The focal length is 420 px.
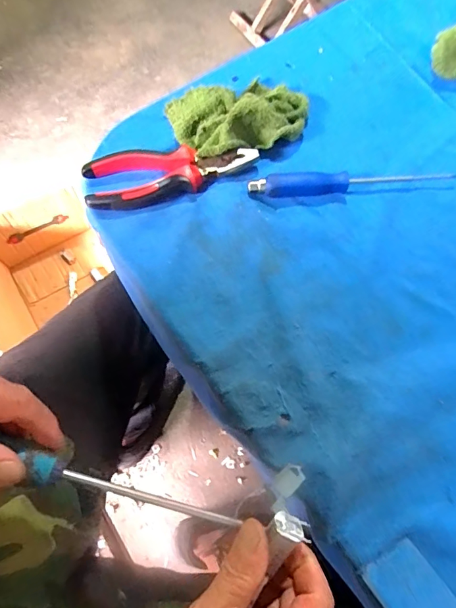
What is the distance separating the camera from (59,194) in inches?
37.54

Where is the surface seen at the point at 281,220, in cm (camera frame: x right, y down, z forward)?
(4.9, -7.6, 38.1)

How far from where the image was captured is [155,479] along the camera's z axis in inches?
34.74

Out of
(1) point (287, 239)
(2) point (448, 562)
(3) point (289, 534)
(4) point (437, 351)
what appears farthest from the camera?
(1) point (287, 239)

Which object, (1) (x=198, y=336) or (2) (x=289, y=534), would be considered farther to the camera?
(1) (x=198, y=336)

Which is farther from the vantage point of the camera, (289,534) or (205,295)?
(205,295)

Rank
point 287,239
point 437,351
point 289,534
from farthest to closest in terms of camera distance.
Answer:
point 287,239, point 437,351, point 289,534

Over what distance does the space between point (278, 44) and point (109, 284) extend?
33.4 cm

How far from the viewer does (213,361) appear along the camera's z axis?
13.07 inches

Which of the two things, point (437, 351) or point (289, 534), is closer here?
point (289, 534)

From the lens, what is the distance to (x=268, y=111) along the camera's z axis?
1.273ft

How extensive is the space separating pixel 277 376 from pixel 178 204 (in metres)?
0.180

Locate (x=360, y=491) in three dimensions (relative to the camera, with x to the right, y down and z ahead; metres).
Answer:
(0.093, 0.132, 0.295)

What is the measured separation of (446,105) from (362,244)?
20.0cm

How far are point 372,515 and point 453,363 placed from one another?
5.17 inches

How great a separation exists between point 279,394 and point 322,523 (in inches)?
3.65

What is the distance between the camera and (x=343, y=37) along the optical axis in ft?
1.531

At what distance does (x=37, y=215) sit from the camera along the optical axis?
965 mm

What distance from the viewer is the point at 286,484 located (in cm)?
27.4

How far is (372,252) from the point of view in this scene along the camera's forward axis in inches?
14.54

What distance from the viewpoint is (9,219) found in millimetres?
929

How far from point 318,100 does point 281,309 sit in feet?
0.768

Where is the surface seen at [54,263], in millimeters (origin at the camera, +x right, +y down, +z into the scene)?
(-433, -100, 1045)
